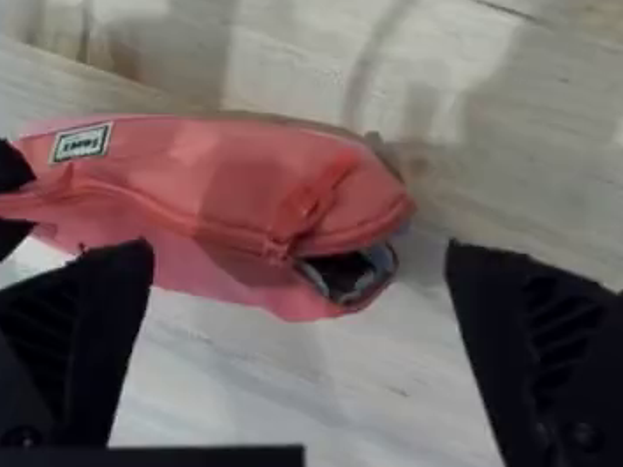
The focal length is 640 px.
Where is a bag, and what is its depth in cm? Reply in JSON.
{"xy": [264, 201], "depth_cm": 27.5}
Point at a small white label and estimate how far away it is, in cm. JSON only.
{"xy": [81, 141], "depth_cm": 33.4}
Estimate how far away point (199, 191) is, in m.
0.280
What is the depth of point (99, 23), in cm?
35.8
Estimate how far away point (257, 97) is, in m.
0.344
